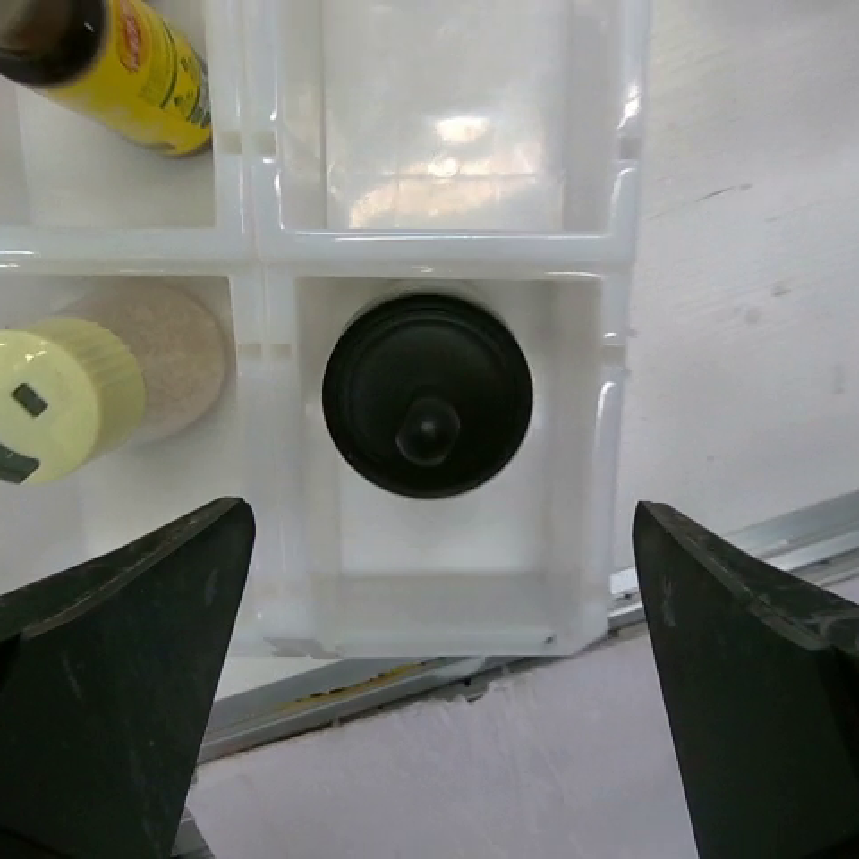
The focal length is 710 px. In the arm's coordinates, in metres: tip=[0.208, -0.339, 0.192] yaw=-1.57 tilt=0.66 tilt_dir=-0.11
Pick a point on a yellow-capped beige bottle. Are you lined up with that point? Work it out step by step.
Yellow-capped beige bottle: pixel (38, 385)
Where the gripper would land if it went straight down: (434, 479)
Gap right in the image ≈ -0.114 m
Gap up in the image ≈ 0.019 m
Image right, in the arm's axes = (cos(yaw), sin(yaw)) = (cos(-1.57), sin(-1.57)) = (0.001, -1.000)
Image up, in the arm's axes = (-sin(yaw), cos(yaw)) = (1.000, 0.001)
Move = gap right · image right + gap up · image up = -0.114 · (0.001, -1.000) + 0.019 · (1.000, 0.001) = (0.019, 0.114) m
Target = tip + move = (0.208, -0.339) + (0.019, 0.114) = (0.227, -0.225) m
Length of the move = √(0.019² + 0.114²) = 0.116 m
Lined up (within 0.02 m)? 0.116 ≥ 0.02, so no
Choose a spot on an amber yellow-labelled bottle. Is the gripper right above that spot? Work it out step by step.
Amber yellow-labelled bottle: pixel (104, 45)
Where the gripper would land if it went straight down: (434, 479)
Gap right in the image ≈ -0.084 m
Gap up in the image ≈ 0.109 m
Image right, in the arm's axes = (cos(yaw), sin(yaw)) = (cos(-1.57), sin(-1.57)) = (0.001, -1.000)
Image up, in the arm's axes = (-sin(yaw), cos(yaw)) = (1.000, 0.001)
Move = gap right · image right + gap up · image up = -0.084 · (0.001, -1.000) + 0.109 · (1.000, 0.001) = (0.109, 0.084) m
Target = tip + move = (0.208, -0.339) + (0.109, 0.084) = (0.317, -0.255) m
Length of the move = √(0.109² + 0.084²) = 0.138 m
Lined up (within 0.02 m)? 0.138 ≥ 0.02, so no
